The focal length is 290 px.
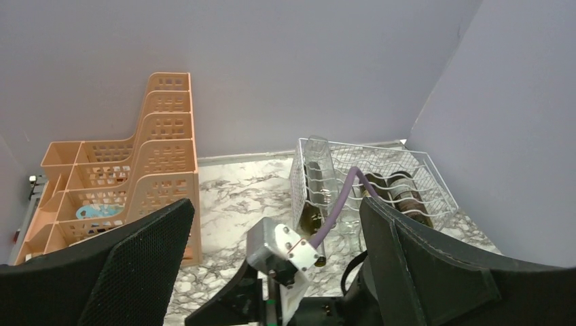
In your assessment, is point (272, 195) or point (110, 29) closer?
point (110, 29)

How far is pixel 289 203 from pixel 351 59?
42.8 centimetres

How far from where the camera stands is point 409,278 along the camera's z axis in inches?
3.58

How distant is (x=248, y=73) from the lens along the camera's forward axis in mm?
732

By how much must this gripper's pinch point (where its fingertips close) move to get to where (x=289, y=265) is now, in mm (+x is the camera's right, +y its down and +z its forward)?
(6, 55, 72)

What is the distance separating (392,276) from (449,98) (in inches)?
39.64

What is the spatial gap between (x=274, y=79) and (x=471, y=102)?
0.602 metres

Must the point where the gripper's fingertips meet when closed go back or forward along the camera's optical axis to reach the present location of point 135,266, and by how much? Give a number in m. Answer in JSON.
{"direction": "back", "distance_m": 0.055}

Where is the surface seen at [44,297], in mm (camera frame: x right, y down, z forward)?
(-50, 27, 59)

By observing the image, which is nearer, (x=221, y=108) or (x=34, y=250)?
(x=34, y=250)

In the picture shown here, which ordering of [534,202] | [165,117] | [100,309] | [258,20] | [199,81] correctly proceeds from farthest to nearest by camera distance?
[534,202] > [199,81] > [258,20] > [165,117] > [100,309]

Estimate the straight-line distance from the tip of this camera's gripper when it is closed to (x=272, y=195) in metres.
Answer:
0.658

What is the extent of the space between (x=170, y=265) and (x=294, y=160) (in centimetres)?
67.4

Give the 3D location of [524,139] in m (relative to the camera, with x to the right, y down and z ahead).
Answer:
(0.609, -0.070, 0.759)

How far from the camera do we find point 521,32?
2.429 feet

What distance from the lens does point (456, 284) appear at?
2.61 inches

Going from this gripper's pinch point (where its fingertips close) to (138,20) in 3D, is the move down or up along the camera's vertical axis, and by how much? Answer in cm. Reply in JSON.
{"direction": "up", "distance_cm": 30.7}

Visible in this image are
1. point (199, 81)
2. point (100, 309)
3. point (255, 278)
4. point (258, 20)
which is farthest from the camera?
point (199, 81)

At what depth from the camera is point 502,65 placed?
0.787 m

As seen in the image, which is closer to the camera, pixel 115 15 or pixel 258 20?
pixel 115 15

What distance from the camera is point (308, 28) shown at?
70.5 centimetres

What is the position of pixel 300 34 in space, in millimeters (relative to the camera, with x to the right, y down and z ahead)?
(24, -318, 709)

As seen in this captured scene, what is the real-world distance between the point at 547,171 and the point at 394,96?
0.451m

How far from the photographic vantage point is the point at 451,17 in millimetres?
824

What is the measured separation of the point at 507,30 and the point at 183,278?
999 millimetres

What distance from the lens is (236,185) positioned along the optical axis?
809mm

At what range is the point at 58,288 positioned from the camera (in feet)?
0.206
